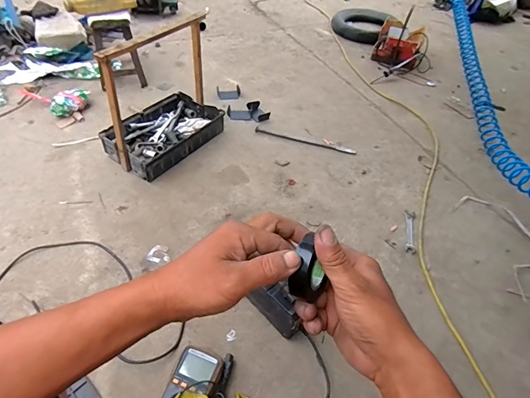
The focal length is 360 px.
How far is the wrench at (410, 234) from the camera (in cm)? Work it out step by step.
Edge pixels: (409, 211), (410, 252)
Physical size parallel to the image plane ≈ 11.4 cm
Size in pixels = √((410 − 409)² + (252 − 211)²) = 41 px
Distance from the camera = focal length × physical size ÷ size in pixels = 360 × 11.4 ÷ 41 = 100.1 cm
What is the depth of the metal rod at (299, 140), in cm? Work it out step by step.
Edge pixels: (255, 128), (356, 152)
Physical size parallel to the image plane ≈ 35.2 cm
Size in pixels = √((356 − 255)² + (152 − 128)²) = 104 px
Distance from the camera = focal length × physical size ÷ size in pixels = 360 × 35.2 ÷ 104 = 121.8 cm
